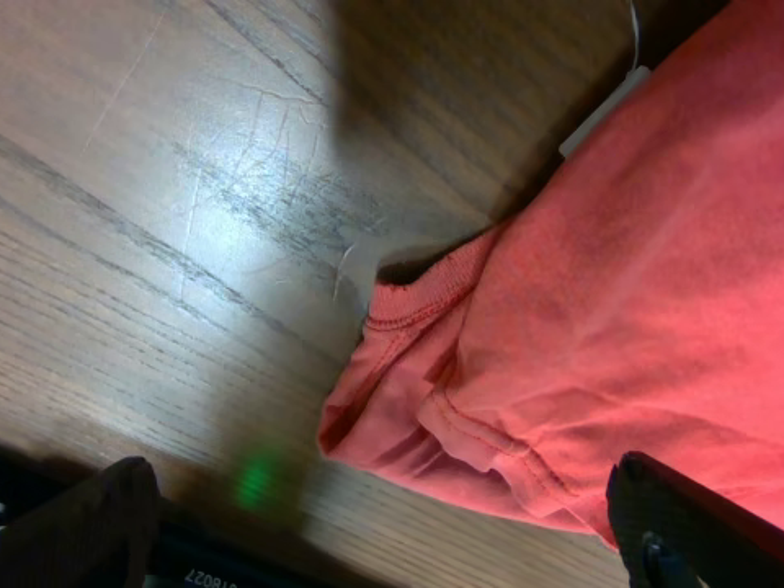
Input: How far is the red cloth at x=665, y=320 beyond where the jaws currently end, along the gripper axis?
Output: The red cloth at x=665, y=320 is 7.5 cm ahead.
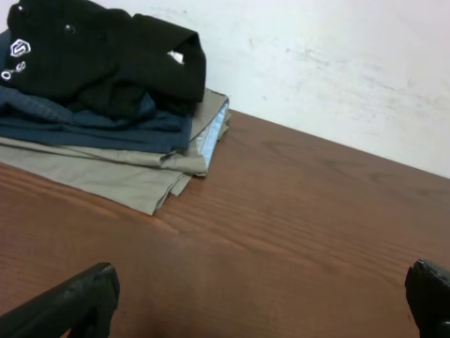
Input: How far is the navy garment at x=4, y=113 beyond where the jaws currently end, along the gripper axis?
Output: The navy garment at x=4, y=113 is 23.6 cm ahead.
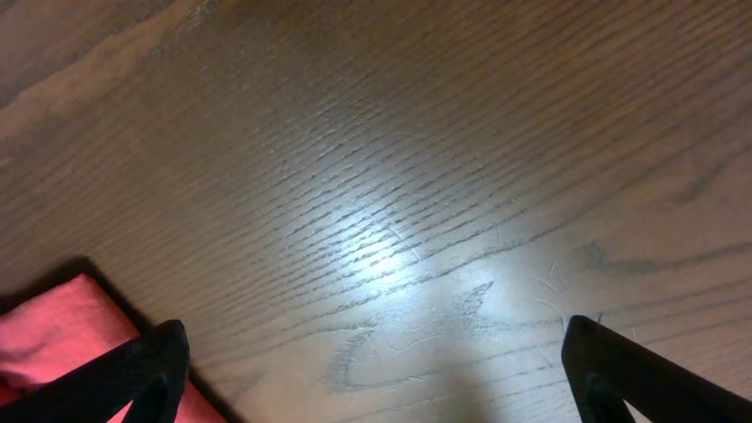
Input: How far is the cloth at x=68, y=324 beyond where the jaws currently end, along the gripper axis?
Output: The cloth at x=68, y=324 is 10.2 cm ahead.
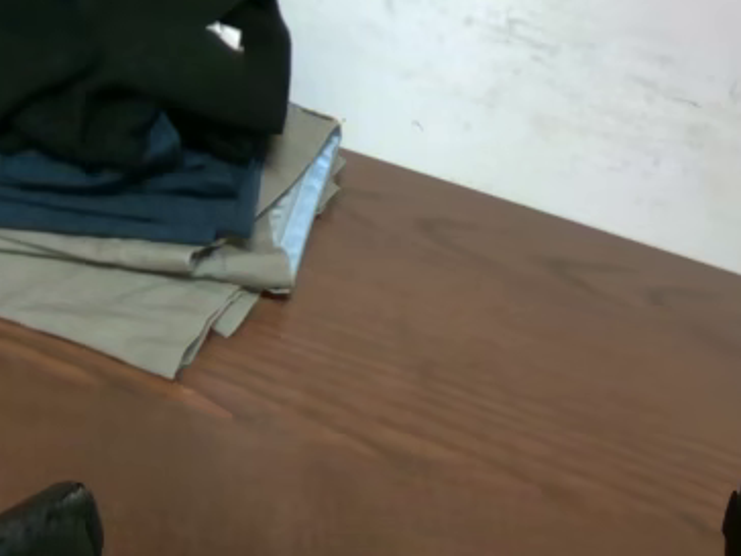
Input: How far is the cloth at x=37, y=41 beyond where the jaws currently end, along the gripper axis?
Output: The cloth at x=37, y=41 is 29.7 cm ahead.
